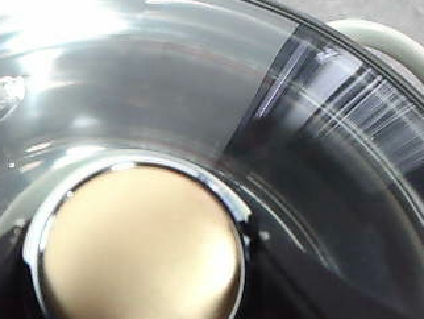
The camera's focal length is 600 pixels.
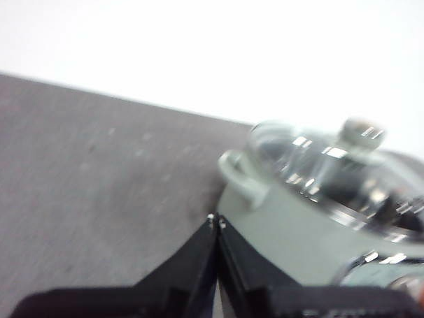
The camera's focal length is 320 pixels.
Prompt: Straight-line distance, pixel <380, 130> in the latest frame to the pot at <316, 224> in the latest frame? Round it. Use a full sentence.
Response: The real-world distance between pixel <380, 130> in the latest frame and the pot at <316, 224> in the latest frame is approximately 0.15 metres.

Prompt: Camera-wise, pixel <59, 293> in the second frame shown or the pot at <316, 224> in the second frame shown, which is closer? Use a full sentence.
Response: Pixel <59, 293> in the second frame shown and the pot at <316, 224> in the second frame shown differ in depth, and the closer of them is pixel <59, 293> in the second frame shown.

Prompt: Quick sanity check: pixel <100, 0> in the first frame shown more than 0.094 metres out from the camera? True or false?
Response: true

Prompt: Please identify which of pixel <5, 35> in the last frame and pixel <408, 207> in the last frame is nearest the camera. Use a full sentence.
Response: In the comparison between pixel <5, 35> in the last frame and pixel <408, 207> in the last frame, the closer to the camera is pixel <408, 207> in the last frame.

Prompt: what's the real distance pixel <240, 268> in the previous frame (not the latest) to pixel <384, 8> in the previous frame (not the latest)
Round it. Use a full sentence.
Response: The 3D distance between pixel <240, 268> in the previous frame (not the latest) and pixel <384, 8> in the previous frame (not the latest) comes to 0.35 metres.

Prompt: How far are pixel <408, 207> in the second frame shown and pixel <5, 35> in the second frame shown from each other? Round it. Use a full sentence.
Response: The estimated distance from pixel <5, 35> in the second frame shown to pixel <408, 207> in the second frame shown is 0.76 metres.

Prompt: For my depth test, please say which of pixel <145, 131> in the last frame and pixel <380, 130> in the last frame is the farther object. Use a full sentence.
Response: Of the two, pixel <145, 131> in the last frame and pixel <380, 130> in the last frame, the farther is pixel <145, 131> in the last frame.

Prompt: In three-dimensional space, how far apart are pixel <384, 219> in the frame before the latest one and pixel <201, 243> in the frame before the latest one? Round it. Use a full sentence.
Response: From pixel <384, 219> in the frame before the latest one to pixel <201, 243> in the frame before the latest one it is 0.12 metres.

